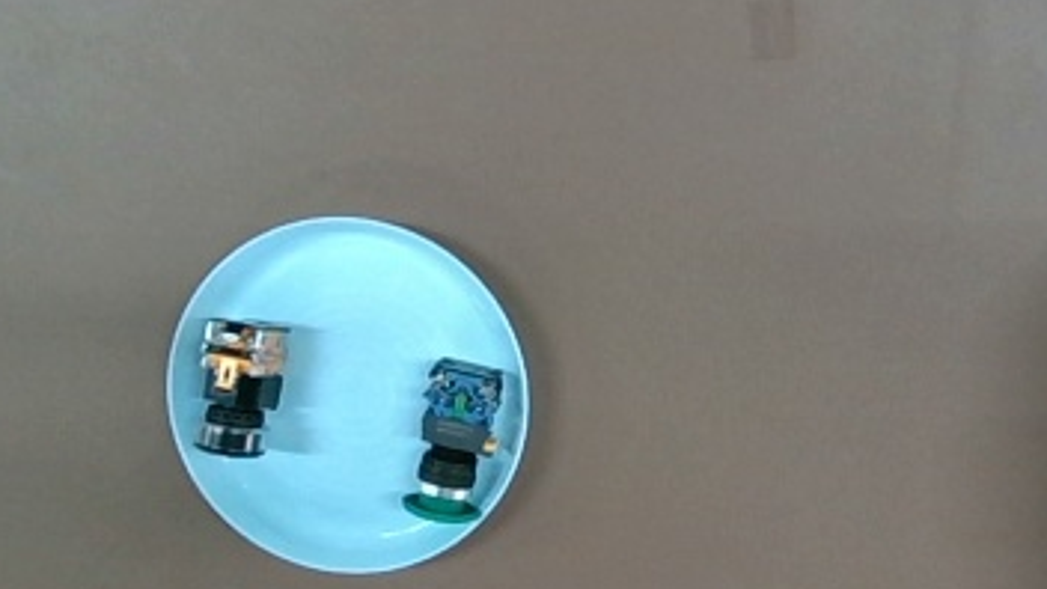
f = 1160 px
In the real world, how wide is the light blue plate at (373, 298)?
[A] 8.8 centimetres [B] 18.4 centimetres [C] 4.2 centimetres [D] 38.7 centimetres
B
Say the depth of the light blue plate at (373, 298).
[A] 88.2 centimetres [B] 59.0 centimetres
B
